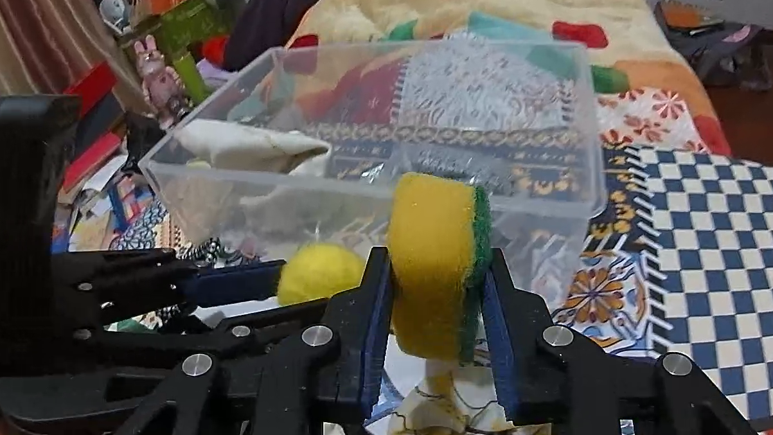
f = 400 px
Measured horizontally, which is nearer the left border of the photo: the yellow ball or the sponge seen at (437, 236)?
The yellow ball
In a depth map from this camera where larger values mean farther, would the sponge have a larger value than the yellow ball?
No
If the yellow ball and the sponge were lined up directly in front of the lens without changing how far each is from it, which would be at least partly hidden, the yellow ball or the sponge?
The yellow ball
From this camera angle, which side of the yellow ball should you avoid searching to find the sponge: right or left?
Left
